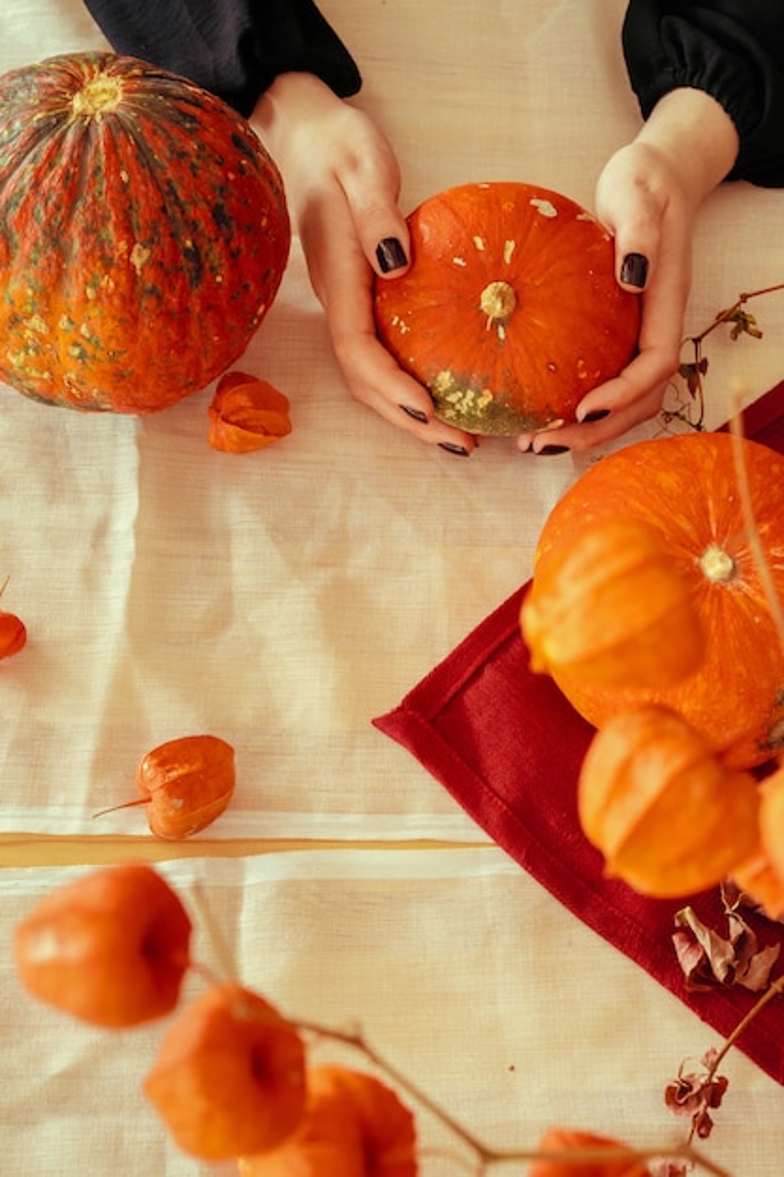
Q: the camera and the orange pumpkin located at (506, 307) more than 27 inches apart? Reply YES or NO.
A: YES
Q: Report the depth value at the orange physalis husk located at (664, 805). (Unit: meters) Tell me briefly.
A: The orange physalis husk located at (664, 805) is at a depth of 0.519 meters.
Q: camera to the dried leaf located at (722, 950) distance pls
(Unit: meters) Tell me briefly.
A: In this image, the depth of the dried leaf located at (722, 950) is roughly 0.824 meters.
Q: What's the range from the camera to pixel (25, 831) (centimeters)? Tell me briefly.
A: Pixel (25, 831) appears at a camera distance of 85.2 centimeters.
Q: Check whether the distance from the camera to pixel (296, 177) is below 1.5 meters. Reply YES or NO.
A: YES
